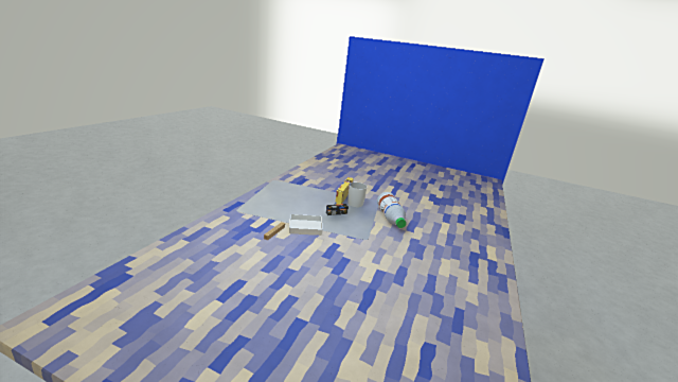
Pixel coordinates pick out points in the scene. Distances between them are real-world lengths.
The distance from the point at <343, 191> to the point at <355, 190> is 0.04 metres.
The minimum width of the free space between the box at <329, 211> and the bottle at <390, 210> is 0.11 metres.
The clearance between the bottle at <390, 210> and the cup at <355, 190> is 0.04 metres.
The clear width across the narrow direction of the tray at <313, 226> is 0.08 metres.
